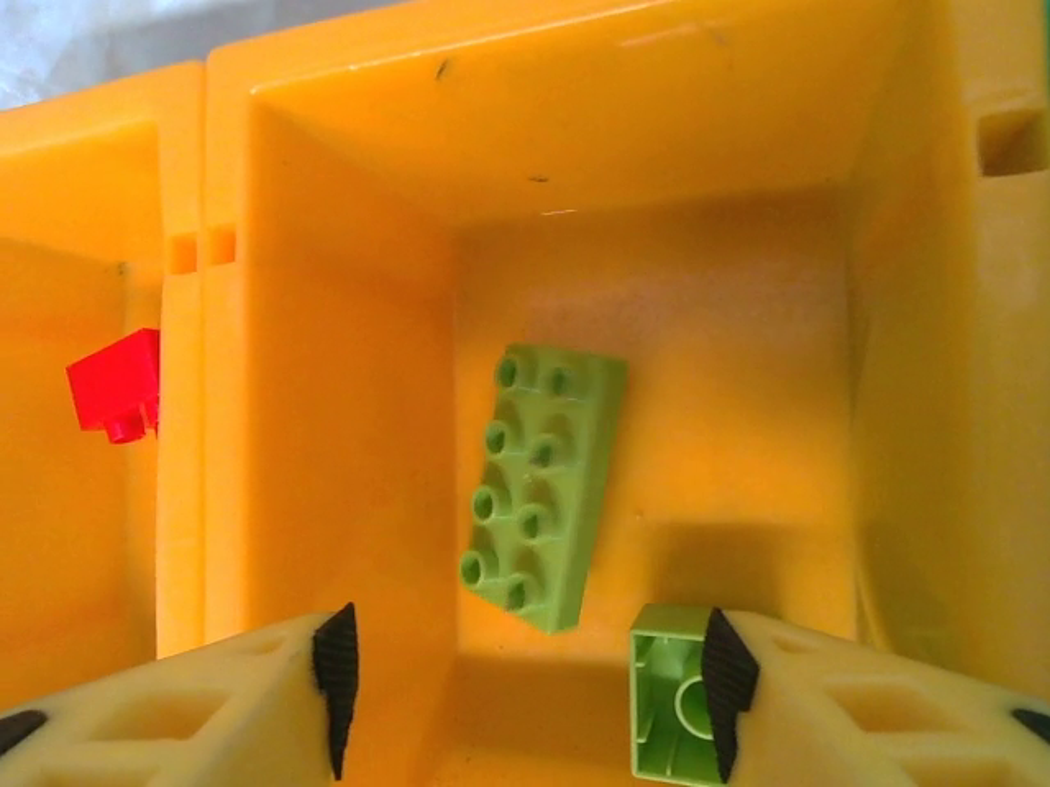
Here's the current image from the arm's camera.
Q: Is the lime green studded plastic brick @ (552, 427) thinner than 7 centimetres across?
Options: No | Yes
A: Yes
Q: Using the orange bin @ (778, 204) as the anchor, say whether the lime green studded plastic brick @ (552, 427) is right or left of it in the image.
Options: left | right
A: left
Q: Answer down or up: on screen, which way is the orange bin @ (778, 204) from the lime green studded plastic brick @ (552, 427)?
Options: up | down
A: up
